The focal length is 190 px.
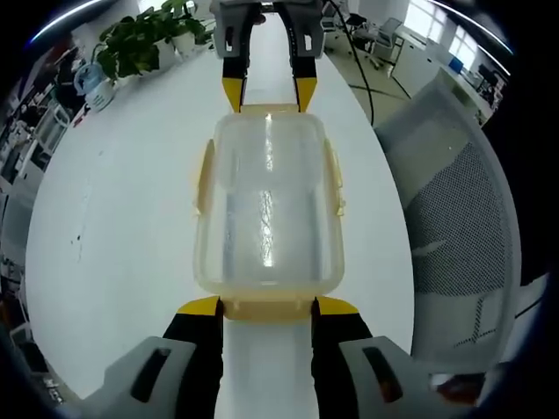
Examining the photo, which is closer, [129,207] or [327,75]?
[129,207]

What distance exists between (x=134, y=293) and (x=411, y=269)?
396 millimetres

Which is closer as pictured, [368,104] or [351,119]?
[351,119]

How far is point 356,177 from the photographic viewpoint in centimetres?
25.7

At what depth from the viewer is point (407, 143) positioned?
258mm

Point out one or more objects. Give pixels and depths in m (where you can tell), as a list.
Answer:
- potted plant (143, 38)
- clear container (267, 205)
- mesh chair (455, 227)
- white table (121, 200): 0.234 m

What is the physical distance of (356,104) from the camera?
32.7 cm

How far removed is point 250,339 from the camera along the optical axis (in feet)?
0.574

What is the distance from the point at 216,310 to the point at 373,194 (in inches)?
9.78

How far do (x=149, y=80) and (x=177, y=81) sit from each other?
174 millimetres

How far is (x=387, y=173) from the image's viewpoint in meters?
0.263

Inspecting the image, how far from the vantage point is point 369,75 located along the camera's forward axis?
1.734m

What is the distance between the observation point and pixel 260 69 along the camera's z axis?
1.218 feet

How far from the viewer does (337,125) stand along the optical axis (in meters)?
0.297

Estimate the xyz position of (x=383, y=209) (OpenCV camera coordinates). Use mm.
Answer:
(151, 0, 240)

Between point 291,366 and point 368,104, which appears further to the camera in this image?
point 368,104

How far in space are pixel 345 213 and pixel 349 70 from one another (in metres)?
2.418

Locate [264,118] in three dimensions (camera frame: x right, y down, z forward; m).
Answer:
(-0.016, -0.097, 0.181)
